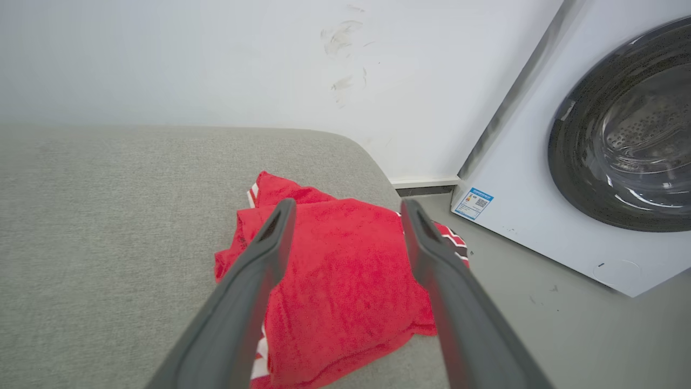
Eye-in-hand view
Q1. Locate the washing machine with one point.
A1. (540, 238)

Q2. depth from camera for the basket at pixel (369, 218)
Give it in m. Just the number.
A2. no basket in view

